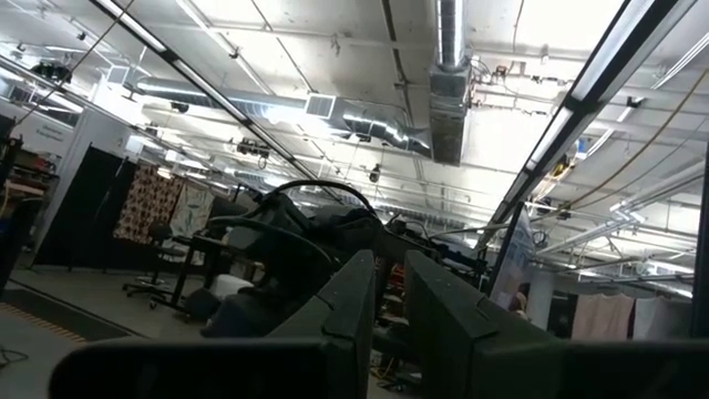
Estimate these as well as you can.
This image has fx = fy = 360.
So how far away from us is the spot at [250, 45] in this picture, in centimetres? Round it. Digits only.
367
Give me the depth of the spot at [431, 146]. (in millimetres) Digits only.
4017
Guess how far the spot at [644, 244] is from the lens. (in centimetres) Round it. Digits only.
488
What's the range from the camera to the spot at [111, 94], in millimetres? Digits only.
4982
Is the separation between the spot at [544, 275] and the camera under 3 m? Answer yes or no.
No.
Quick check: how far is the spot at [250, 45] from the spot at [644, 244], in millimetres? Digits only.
5621
